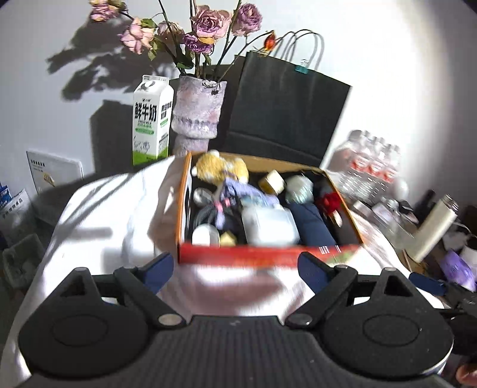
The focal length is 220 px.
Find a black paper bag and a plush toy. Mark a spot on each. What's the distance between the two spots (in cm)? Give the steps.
Black paper bag: pixel (285, 113), depth ≈ 47.9 cm
Plush toy: pixel (211, 169), depth ≈ 41.2 cm
Gap in the image plane ≈ 21.3 cm
Depth gap = 47.9 - 41.2 = 6.7 cm
Straight-line distance = √(gap in the image plane² + depth gap²) = √(21.3² + 6.7²) = 22.3 cm
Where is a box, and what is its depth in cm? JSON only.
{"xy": [153, 97], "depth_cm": 41.6}
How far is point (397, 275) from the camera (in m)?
0.075
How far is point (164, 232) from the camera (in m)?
0.364
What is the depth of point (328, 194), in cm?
45.3
